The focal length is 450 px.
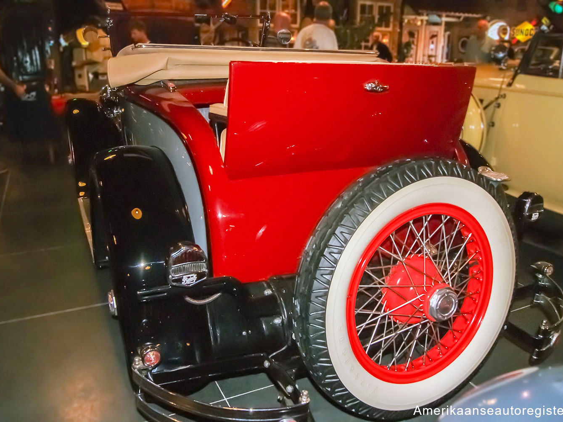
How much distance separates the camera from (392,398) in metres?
1.55

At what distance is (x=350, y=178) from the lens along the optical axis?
72.9 inches

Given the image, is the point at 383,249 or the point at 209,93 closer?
the point at 383,249

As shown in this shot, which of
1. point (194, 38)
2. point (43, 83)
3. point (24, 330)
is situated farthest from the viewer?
point (43, 83)

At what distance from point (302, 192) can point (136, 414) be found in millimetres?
1180

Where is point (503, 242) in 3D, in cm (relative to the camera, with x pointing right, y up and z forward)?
(79, -11, 162)

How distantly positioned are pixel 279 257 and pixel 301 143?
1.49 ft

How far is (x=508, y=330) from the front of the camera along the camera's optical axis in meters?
1.94

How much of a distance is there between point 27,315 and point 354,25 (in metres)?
11.3

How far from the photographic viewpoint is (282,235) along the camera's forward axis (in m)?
1.74

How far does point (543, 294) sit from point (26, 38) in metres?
9.68

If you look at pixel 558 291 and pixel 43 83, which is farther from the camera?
pixel 43 83

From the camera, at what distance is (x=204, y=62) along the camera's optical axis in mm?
2230

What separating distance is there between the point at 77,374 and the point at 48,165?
4.99 metres

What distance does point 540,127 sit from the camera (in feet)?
12.1

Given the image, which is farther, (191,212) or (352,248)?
(191,212)

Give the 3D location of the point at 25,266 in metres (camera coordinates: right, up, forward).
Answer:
(-1.86, -0.40, 3.23)

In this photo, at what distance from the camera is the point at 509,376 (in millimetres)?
915

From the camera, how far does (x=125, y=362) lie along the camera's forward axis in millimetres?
2247

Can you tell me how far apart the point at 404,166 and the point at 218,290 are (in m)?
0.72

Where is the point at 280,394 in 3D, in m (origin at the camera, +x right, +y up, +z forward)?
(0.00, -0.62, 1.53)

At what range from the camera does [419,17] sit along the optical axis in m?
17.3

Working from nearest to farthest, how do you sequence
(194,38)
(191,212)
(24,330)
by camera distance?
(191,212)
(24,330)
(194,38)
